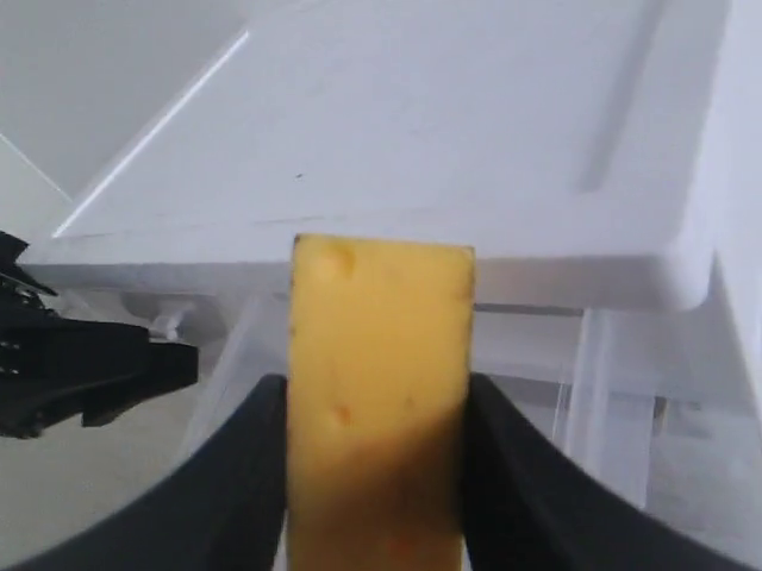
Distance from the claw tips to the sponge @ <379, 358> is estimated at 2.4cm.
